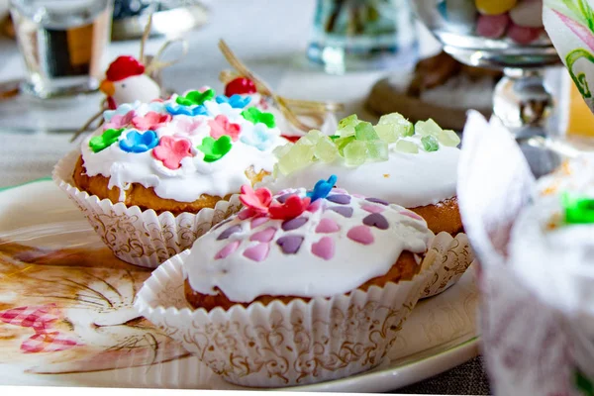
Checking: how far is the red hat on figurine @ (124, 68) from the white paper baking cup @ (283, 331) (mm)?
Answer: Approx. 175 mm.
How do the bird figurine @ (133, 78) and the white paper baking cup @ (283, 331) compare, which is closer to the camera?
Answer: The white paper baking cup.
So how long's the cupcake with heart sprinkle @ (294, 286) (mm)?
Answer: Approx. 75 mm.
